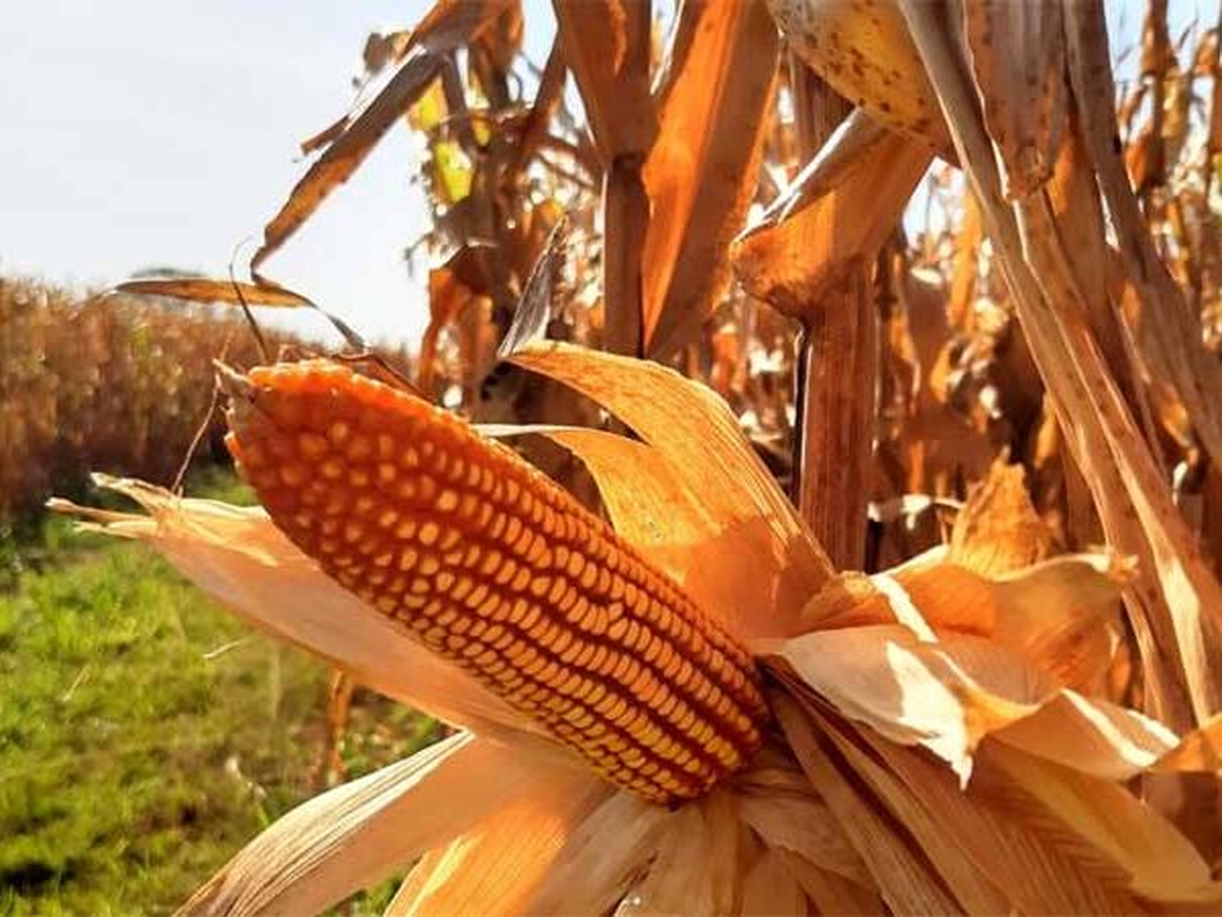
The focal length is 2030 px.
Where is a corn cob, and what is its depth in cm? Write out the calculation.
Location: (500, 573)
Edge pixels: (231, 378), (744, 757)
Span in the image = sqrt((744 - 231)**2 + (757 - 378)**2) = 638 px
Real span ~ 17.0 cm
Distance = focal length * real span / span in the image = 2030 * 17.0 / 638 = 54.1 cm
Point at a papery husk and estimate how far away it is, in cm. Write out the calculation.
Location: (298, 602)
Edge pixels: (98, 479), (559, 752)
Span in the image = sqrt((559 - 98)**2 + (752 - 479)**2) = 536 px
Real span ~ 16.3 cm
Distance = focal length * real span / span in the image = 2030 * 16.3 / 536 = 61.7 cm
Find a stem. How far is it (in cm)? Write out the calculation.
Location: (836, 375)
Edge pixels: (807, 70), (844, 567)
Span in the image = sqrt((844 - 807)**2 + (567 - 70)**2) = 498 px
Real span ~ 16.0 cm
Distance = focal length * real span / span in the image = 2030 * 16.0 / 498 = 65.2 cm
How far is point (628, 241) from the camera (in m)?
0.76
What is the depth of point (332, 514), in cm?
49.9
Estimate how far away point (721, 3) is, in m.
0.74
